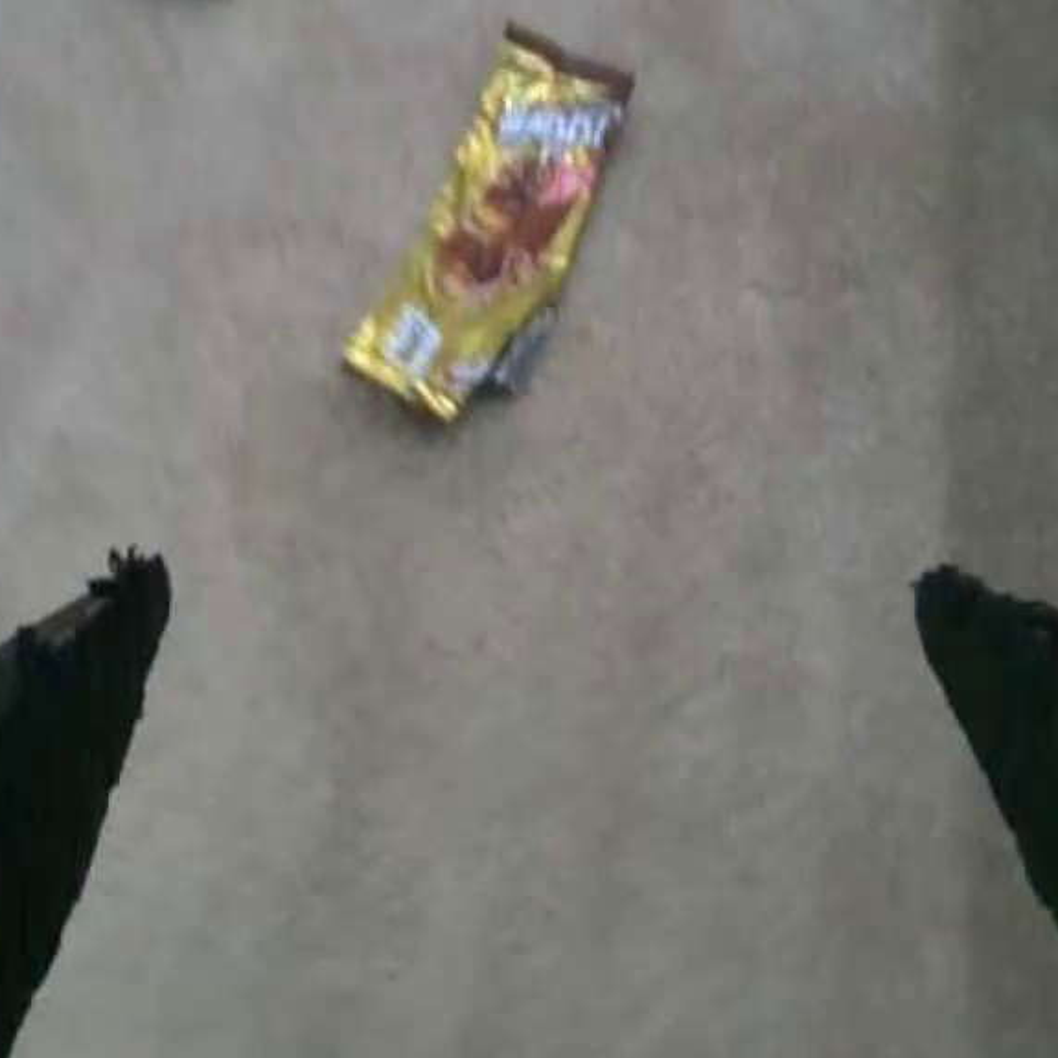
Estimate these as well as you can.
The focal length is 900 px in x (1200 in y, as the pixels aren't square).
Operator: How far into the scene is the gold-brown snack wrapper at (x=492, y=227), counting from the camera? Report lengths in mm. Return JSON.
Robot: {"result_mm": 444}
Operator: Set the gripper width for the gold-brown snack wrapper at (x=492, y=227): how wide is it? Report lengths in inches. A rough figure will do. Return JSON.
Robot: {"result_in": 3}
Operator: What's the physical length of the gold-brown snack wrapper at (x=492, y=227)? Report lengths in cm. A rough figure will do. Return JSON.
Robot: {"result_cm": 20}
